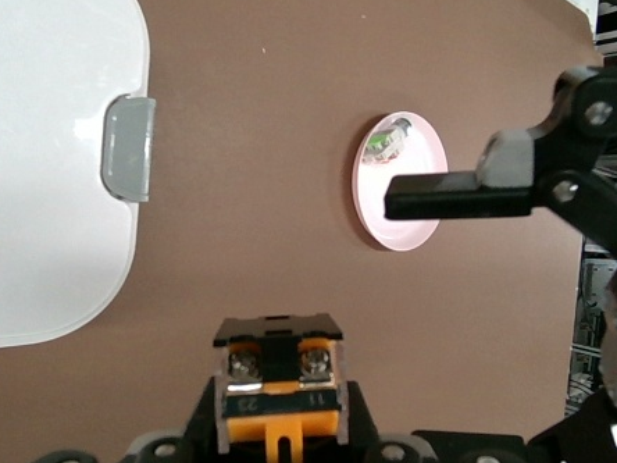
Question: Answer this for the image: point (378, 344) closer to the camera than point (223, 175)?
Answer: No

Question: In this image, which is closer: point (477, 202) or point (510, 66)? Tell me briefly.
Answer: For point (477, 202) versus point (510, 66), closer to the camera is point (477, 202).

Question: Is point (423, 273) nearer than 130 centimetres to the camera or not?
Answer: Yes

Question: How far from point (388, 171) is point (423, 273)? Tell me briefly.
Answer: Point (388, 171) lies at a distance from point (423, 273) of about 17.2 centimetres.

Question: Based on this photo, what's the distance between point (510, 66) and point (223, 175)? Tell me briefly.
Answer: Point (510, 66) and point (223, 175) are 58.3 centimetres apart.

